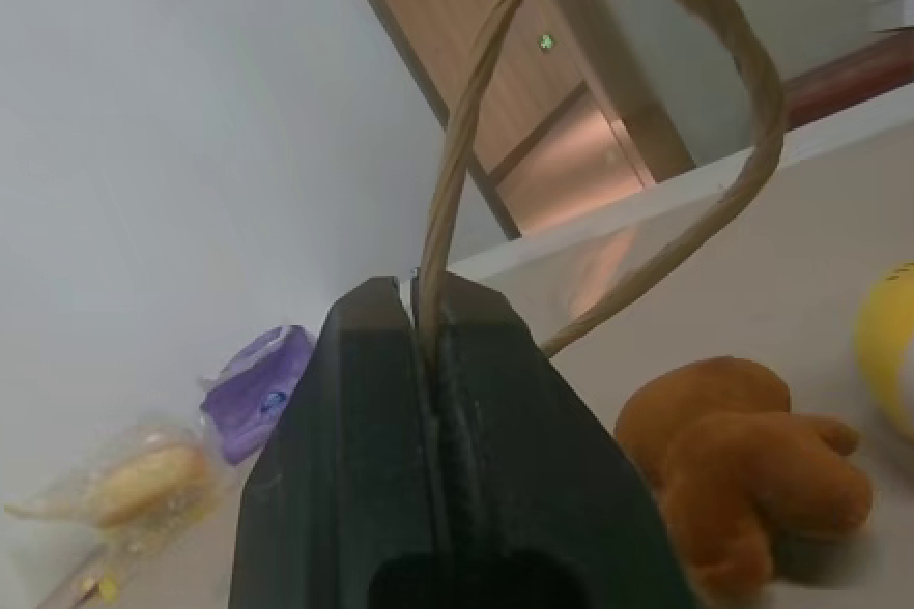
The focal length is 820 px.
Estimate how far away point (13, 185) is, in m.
0.785
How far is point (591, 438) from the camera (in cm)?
6.5
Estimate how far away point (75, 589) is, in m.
0.644
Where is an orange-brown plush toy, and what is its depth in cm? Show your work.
Pixel: (743, 471)
Edges: (697, 363), (788, 531)
Span in the image = √((788 - 697)² + (531 - 363)²) = 191 px
Physical span ≈ 6.7 cm
Depth = focal length · physical span / span in the image = 820 · 6.7 / 191 = 28.8 cm
